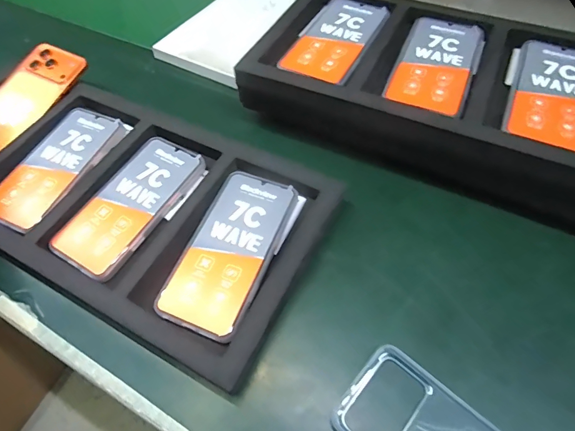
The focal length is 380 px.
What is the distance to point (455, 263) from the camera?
1.224ft

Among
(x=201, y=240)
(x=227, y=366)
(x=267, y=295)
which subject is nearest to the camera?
(x=227, y=366)

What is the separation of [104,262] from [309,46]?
0.32 m

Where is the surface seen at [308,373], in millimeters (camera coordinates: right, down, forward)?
(17, 131, 318)

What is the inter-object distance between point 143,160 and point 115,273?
0.439ft

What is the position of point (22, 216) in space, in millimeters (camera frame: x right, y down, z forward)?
(-281, 1, 393)

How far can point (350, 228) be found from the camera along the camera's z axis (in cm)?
39.3

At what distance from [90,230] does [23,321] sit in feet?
0.33

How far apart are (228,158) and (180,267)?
0.13m

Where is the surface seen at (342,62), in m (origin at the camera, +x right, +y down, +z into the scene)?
(0.060, -0.170, 0.428)

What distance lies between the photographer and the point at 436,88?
40.2 cm

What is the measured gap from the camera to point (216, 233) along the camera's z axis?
36.9 cm

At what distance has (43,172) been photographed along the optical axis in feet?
1.37

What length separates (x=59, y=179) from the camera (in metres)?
0.41

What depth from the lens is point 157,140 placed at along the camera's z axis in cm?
43.4

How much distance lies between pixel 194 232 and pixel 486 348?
0.909ft

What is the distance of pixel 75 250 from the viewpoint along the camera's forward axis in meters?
0.36

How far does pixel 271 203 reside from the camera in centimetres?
38.7

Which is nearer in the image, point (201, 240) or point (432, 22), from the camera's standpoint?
point (201, 240)

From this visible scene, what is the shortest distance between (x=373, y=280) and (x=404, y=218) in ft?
0.26

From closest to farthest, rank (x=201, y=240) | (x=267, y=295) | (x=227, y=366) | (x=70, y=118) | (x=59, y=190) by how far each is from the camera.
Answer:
(x=227, y=366) → (x=267, y=295) → (x=201, y=240) → (x=59, y=190) → (x=70, y=118)

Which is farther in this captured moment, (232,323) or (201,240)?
(201,240)
